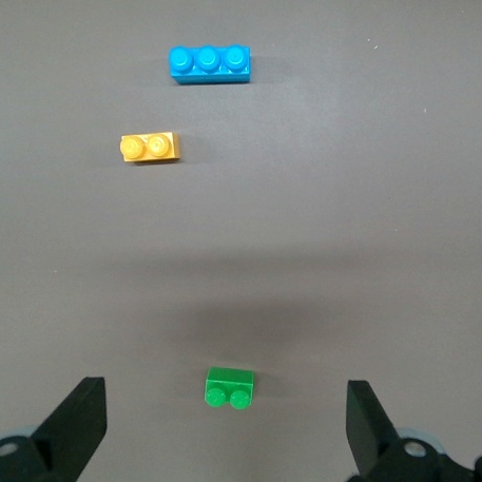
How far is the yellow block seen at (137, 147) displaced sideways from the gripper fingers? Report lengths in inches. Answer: Left 5.2 in.
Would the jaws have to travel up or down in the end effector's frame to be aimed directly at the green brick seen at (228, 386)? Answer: Down.
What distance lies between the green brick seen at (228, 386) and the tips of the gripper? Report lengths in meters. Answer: 0.403 m.
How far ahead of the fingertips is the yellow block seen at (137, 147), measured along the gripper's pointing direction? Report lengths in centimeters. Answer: 34.7 cm.
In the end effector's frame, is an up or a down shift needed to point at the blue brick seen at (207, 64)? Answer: Up.
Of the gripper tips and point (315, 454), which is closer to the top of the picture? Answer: The gripper tips.
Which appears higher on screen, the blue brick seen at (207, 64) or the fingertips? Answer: The blue brick seen at (207, 64).
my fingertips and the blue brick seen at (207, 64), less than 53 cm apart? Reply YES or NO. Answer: YES.
